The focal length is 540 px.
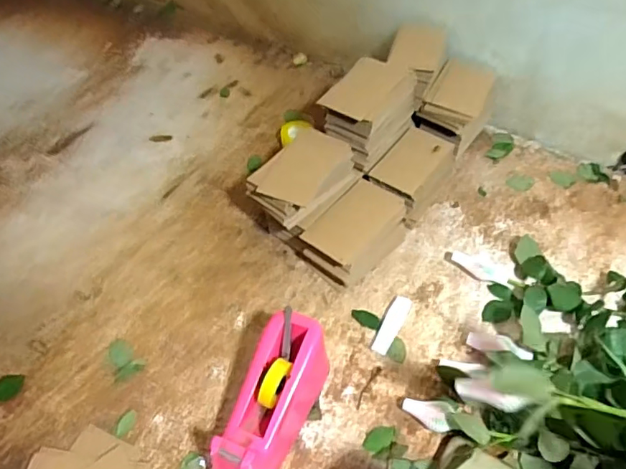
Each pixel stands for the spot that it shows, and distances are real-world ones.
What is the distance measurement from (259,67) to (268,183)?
478 millimetres

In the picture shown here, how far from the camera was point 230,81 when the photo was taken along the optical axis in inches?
43.28

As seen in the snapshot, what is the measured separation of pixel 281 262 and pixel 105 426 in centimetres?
32.3

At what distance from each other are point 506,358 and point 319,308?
0.260m

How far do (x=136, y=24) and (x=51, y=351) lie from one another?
2.731 feet

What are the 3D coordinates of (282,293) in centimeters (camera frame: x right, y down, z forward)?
(-4.4, 8.6, 78.7)

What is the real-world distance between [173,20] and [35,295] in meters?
0.749

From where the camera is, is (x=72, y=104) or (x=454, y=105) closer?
(x=454, y=105)

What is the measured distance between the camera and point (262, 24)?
119.2 cm

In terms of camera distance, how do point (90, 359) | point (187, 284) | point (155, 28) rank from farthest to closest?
point (155, 28), point (187, 284), point (90, 359)

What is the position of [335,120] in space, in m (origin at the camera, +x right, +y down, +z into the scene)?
(0.034, -0.171, 0.800)

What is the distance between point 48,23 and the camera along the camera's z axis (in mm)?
1274

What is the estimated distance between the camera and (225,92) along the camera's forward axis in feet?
3.551

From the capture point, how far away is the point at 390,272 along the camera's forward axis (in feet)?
2.647

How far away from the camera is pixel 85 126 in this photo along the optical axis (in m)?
1.040

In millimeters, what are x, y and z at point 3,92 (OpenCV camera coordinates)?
(-604, -278, 1072)

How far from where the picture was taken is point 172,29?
123.0cm

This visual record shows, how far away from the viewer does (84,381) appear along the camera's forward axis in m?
0.697

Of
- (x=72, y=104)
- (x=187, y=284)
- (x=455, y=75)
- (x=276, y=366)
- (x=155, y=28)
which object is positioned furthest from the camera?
(x=155, y=28)

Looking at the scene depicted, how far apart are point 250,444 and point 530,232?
0.543m

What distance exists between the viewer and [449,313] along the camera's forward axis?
0.761 meters

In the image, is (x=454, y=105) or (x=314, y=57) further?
(x=314, y=57)
